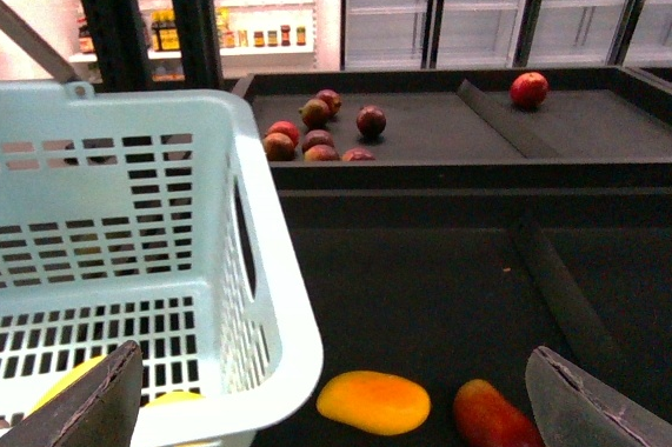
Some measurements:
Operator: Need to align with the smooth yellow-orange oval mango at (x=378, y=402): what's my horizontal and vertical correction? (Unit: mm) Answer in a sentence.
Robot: To point right at the smooth yellow-orange oval mango at (x=378, y=402), I need to shift 75 mm right and 298 mm down.
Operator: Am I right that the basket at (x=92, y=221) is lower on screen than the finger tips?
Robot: No.
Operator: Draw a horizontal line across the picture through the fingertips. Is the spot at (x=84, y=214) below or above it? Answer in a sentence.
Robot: The spot at (x=84, y=214) appears above the fingertips in the picture.
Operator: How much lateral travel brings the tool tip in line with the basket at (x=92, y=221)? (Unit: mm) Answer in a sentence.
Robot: The lateral move that lines the hand up with the basket is 185 mm left.
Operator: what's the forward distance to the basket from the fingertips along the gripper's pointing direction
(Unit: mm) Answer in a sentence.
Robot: The basket lies ahead of the gripper tips, along the gripper axis, by 289 mm.
